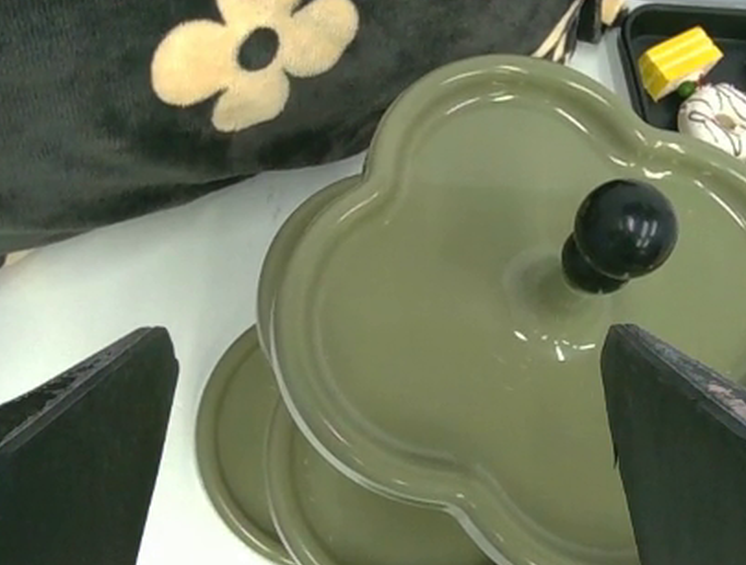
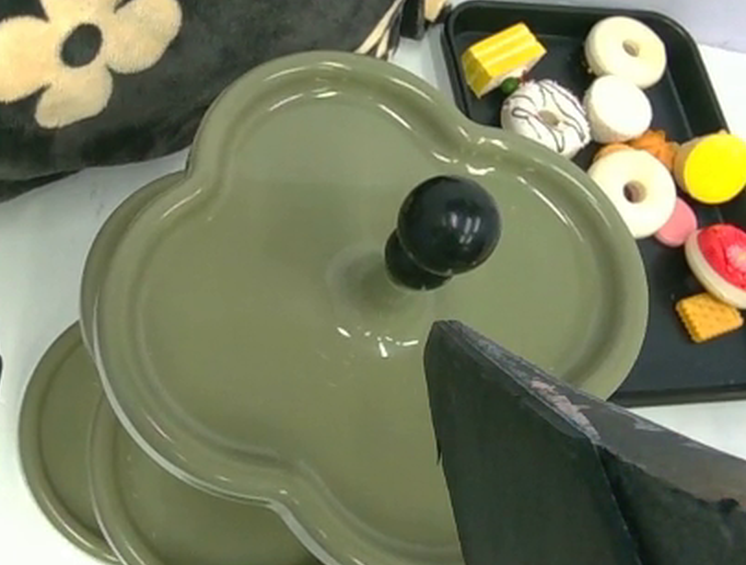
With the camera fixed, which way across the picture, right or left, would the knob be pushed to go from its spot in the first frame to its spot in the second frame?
left

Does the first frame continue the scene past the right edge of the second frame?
no

